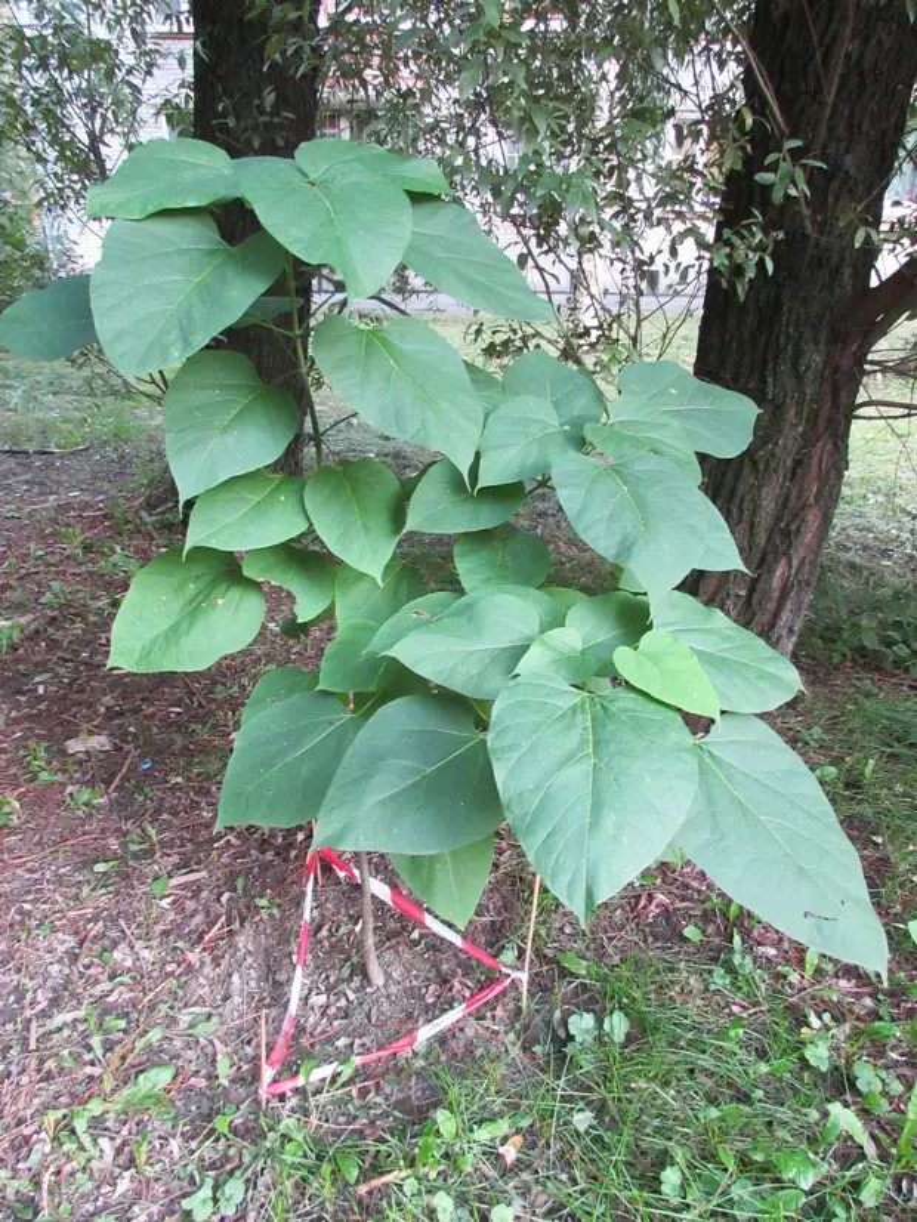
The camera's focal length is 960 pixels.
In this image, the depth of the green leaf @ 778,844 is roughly 1.33 meters.
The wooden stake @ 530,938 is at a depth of 1.96 meters.
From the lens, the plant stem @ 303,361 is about 1.58 meters away.
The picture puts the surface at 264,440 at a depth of 1.47 meters.
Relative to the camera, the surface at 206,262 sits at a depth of 1.40 meters.
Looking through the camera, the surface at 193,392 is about 1.46 meters away.
